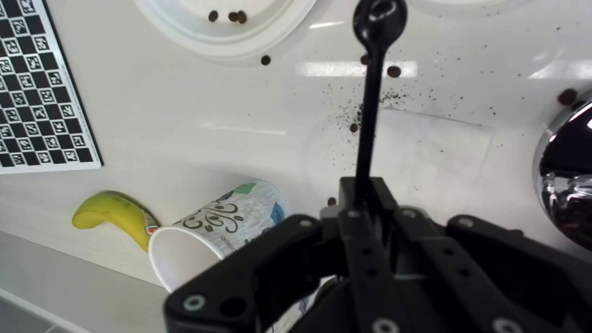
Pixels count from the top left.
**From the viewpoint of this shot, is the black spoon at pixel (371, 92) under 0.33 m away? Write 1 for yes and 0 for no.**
1

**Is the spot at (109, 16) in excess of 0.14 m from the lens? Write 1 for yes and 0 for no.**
1

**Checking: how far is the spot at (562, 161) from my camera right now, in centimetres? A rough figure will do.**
Looks like 22 cm.

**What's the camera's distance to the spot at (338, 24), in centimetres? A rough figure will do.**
26 cm or so.

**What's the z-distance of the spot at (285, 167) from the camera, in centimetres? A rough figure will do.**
I'd estimate 33 cm.

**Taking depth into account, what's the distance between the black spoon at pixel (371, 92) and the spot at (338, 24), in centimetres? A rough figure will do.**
About 14 cm.

